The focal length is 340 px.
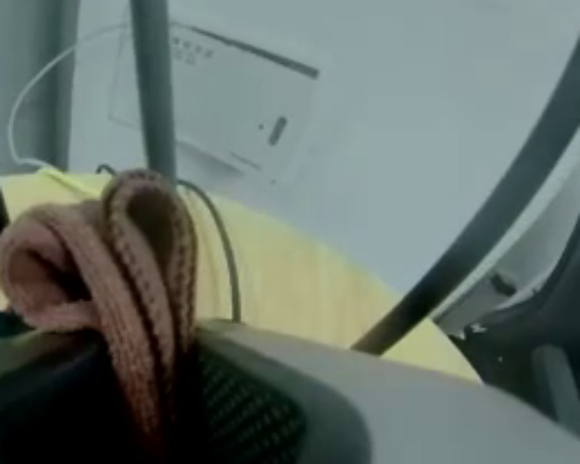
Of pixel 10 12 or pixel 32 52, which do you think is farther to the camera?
pixel 32 52

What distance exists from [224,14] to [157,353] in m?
0.463

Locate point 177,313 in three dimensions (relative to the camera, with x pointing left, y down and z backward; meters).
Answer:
(0.028, 0.023, -0.087)

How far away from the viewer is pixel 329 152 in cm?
54.9

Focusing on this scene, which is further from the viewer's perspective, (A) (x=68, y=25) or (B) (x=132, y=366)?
(A) (x=68, y=25)

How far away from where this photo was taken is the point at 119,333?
0.077 meters

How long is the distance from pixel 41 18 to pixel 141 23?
678 mm

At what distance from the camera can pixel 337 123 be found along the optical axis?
51.6cm

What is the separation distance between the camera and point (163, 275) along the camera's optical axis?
0.275ft

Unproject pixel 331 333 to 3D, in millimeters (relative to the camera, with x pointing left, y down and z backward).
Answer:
(-33, 76, -270)

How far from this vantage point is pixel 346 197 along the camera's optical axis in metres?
0.605

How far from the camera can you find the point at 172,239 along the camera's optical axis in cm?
8.5

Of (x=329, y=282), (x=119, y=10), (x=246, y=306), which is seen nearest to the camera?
(x=246, y=306)

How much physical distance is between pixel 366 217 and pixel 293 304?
39.2 centimetres

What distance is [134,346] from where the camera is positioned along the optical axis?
80 mm

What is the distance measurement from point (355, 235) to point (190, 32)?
45.6cm

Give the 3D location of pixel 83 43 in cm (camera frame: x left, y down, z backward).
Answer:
(32.4, -30.8, -41.7)

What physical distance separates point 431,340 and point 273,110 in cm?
35.0

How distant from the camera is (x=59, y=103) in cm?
58.1

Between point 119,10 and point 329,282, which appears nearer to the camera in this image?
point 329,282

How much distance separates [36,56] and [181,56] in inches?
15.10

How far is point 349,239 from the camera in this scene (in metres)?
0.667

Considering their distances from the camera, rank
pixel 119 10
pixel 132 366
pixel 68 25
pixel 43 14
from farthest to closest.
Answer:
pixel 68 25 > pixel 43 14 > pixel 119 10 > pixel 132 366
